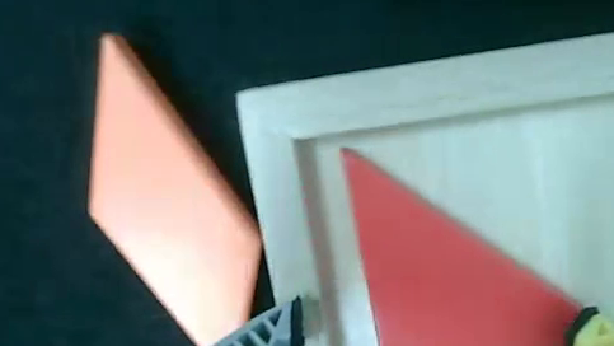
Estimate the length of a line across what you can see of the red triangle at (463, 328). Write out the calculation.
Actual size ≈ 4.3 cm
Opposite edges: (381, 344), (578, 306)
Apparent size = √((578 - 381)² + (344 - 306)²) = 201 px
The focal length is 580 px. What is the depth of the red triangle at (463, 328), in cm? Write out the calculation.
Distance from the camera = focal length × actual size / apparent size = 580 × 4.3 / 201 = 12.4 cm
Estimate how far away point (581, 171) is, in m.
0.117
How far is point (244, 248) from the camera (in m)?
0.121
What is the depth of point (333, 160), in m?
0.117
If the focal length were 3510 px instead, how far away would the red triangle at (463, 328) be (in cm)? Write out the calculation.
Distance from the camera = focal length × actual size / apparent size = 3510 × 4.3 / 201 = 75.1 cm
